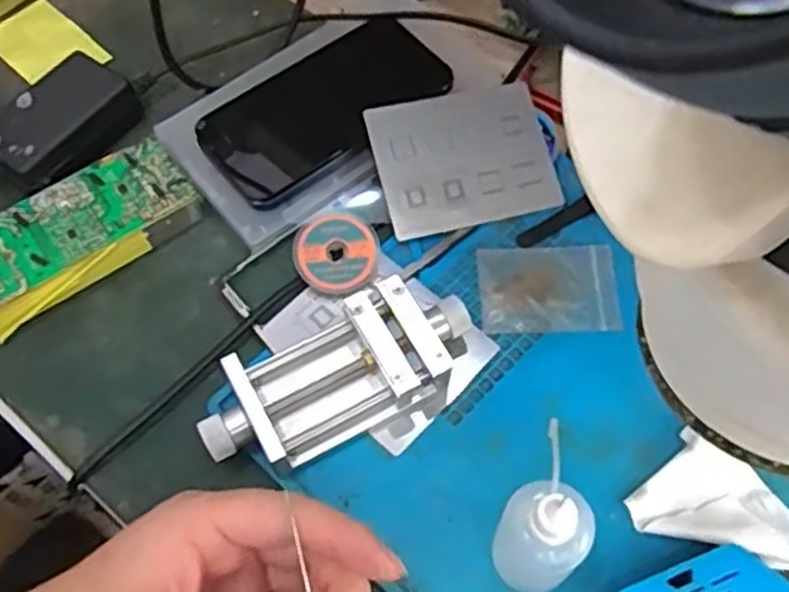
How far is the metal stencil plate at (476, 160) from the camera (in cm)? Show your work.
Edge pixels: (379, 177), (545, 140)
True size ≈ 9.8 cm
Size in the image = √((545 − 379)² + (177 − 140)²) = 170 px
Focal length ≈ 790 px
Distance from the camera = focal length × true size ÷ size in the image = 790 × 9.8 ÷ 170 = 45.5 cm
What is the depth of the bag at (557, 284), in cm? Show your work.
Edge pixels: (479, 292), (616, 287)
True size ≈ 7.4 cm
Size in the image = √((616 − 479)² + (292 − 287)²) = 137 px
Distance from the camera = focal length × true size ÷ size in the image = 790 × 7.4 ÷ 137 = 42.7 cm
